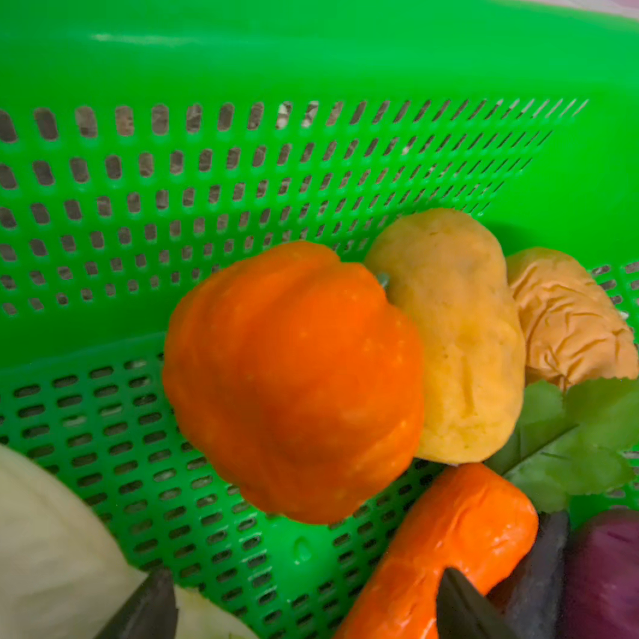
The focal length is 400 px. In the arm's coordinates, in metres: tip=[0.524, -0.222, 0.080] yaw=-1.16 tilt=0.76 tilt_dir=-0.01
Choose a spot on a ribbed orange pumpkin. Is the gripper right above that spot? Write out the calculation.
Ribbed orange pumpkin: pixel (290, 380)
Spot straight below the gripper: (232, 535)
Error right in the picture ≈ -0.003 m
Error up in the picture ≈ 0.046 m
Picture right, in the arm's axes = (cos(yaw), sin(yaw)) = (cos(-1.16), sin(-1.16)) = (0.399, -0.917)
Picture up, in the arm's axes = (-sin(yaw), cos(yaw)) = (0.917, 0.399)
Move = error right * picture right + error up * picture up = -0.003 * (0.399, -0.917) + 0.046 * (0.917, 0.399) = (0.041, 0.021) m
Goal = tip + move = (0.524, -0.222) + (0.041, 0.021) = (0.565, -0.201) m
Distance to move = sqrt(0.041^2 + 0.021^2) = 0.046 m
Lined up (within 0.02 m)? 0.046 >= 0.02, so no
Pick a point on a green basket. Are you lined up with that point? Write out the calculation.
Green basket: pixel (616, 157)
Spot straight below the gripper: (232, 535)
Error right in the picture ≈ 0.146 m
Error up in the picture ≈ 0.146 m
Picture right, in the arm's axes = (cos(yaw), sin(yaw)) = (cos(-1.16), sin(-1.16)) = (0.399, -0.917)
Picture up, in the arm's axes = (-sin(yaw), cos(yaw)) = (0.917, 0.399)
Move = error right * picture right + error up * picture up = 0.146 * (0.399, -0.917) + 0.146 * (0.917, 0.399) = (0.192, -0.076) m
Goal = tip + move = (0.524, -0.222) + (0.192, -0.076) = (0.716, -0.298) m
Distance to move = sqrt(0.192^2 + (-0.076)^2) = 0.206 m
Lined up (within 0.02 m)? 0.206 >= 0.02, so no
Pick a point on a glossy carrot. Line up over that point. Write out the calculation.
Glossy carrot: pixel (460, 525)
Spot straight below the gripper: (232, 535)
Error right in the picture ≈ 0.081 m
Error up in the picture ≈ 0.004 m
Picture right, in the arm's axes = (cos(yaw), sin(yaw)) = (cos(-1.16), sin(-1.16)) = (0.399, -0.917)
Picture up, in the arm's axes = (-sin(yaw), cos(yaw)) = (0.917, 0.399)
Move = error right * picture right + error up * picture up = 0.081 * (0.399, -0.917) + 0.004 * (0.917, 0.399) = (0.036, -0.073) m
Goal = tip + move = (0.524, -0.222) + (0.036, -0.073) = (0.560, -0.295) m
Distance to move = sqrt(0.036^2 + (-0.073)^2) = 0.081 m
Lined up already (within 0.02 m)? 0.081 >= 0.02, so no
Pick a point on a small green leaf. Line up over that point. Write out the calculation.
Small green leaf: pixel (571, 437)
Spot straight below the gripper: (232, 535)
Error right in the picture ≈ 0.128 m
Error up in the picture ≈ 0.035 m
Picture right, in the arm's axes = (cos(yaw), sin(yaw)) = (cos(-1.16), sin(-1.16)) = (0.399, -0.917)
Picture up, in the arm's axes = (-sin(yaw), cos(yaw)) = (0.917, 0.399)
Move = error right * picture right + error up * picture up = 0.128 * (0.399, -0.917) + 0.035 * (0.917, 0.399) = (0.083, -0.103) m
Goal = tip + move = (0.524, -0.222) + (0.083, -0.103) = (0.607, -0.325) m
Distance to move = sqrt(0.083^2 + (-0.103)^2) = 0.132 m
Lined up already (within 0.02 m)? 0.132 >= 0.02, so no
